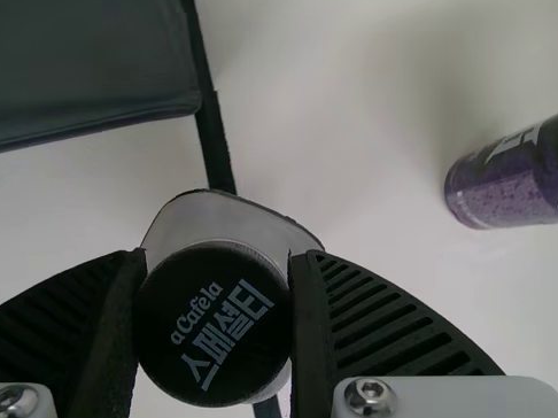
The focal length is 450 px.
**Question:** So how far is the point at column 142, row 118 from the point at column 460, row 31 (cm)? Roughly is fine.
**Answer:** 25cm

**Question:** Distance between the point at column 229, row 370 and the point at column 524, row 0 please
Give it in cm. Roughly is fine.
**Answer:** 38cm

**Question:** nearer the camera? the point at column 460, row 31 or the point at column 118, row 281
**Answer:** the point at column 118, row 281

**Question:** The point at column 524, row 0 is how far from the camera (cm)? Roughly is fine.
**Answer:** 36cm

**Question:** which of the point at column 241, row 128 and the point at column 229, row 370 does the camera see from farther away
**Answer:** the point at column 241, row 128

**Question:** Please compute the straight-line distance between the point at column 118, row 281 and the point at column 241, row 128. Give it in cm. Roughly is fine.
**Answer:** 24cm

**Question:** Less than 40cm from the camera: is that where the point at column 380, row 178 is? (yes/no)
**Answer:** yes

